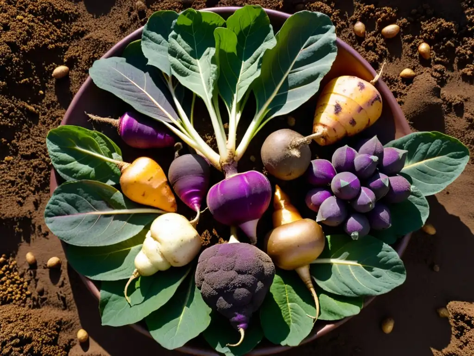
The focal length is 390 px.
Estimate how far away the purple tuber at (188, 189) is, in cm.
43.7
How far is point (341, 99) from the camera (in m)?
0.443
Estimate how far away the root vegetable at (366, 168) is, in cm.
40.3
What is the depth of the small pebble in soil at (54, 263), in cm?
51.6
